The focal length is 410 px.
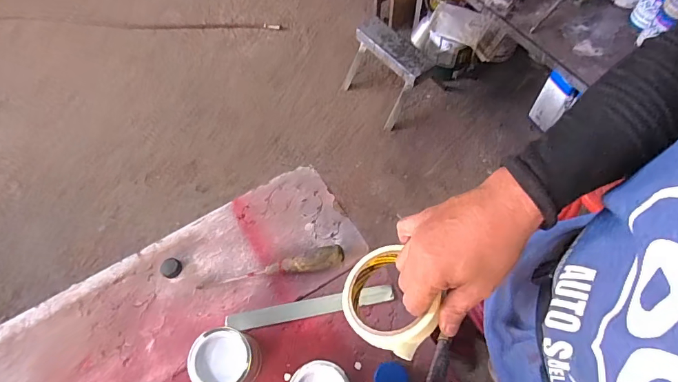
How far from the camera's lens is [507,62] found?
1.540 meters

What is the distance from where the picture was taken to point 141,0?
1.823m

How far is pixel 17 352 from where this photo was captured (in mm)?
584

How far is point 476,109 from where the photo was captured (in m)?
1.524

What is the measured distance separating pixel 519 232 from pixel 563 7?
1259 millimetres

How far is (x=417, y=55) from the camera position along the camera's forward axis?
4.448 feet

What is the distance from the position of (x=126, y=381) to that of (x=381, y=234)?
0.879 meters

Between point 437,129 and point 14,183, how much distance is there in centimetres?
156.1

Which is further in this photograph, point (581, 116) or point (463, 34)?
point (463, 34)

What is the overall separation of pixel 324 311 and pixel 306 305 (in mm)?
27

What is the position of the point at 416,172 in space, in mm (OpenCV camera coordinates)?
(268, -66, 1423)

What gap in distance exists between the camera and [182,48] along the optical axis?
1.823 m

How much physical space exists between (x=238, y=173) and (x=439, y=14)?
904 millimetres

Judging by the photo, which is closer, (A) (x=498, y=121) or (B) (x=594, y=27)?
(B) (x=594, y=27)

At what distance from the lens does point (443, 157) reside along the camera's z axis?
1.451 metres

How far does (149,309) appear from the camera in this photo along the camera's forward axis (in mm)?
603

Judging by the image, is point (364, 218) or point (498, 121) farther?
point (498, 121)

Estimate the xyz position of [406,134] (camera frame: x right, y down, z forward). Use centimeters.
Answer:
(24.9, -20.6, 151.2)

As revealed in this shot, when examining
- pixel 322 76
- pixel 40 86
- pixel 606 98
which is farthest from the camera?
pixel 40 86

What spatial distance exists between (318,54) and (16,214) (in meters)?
1.268

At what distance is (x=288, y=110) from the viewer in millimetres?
1585

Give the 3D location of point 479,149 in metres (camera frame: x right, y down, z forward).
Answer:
(0.497, -0.145, 1.451)

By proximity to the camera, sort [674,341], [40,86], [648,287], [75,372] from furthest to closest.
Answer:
[40,86] > [75,372] > [648,287] > [674,341]
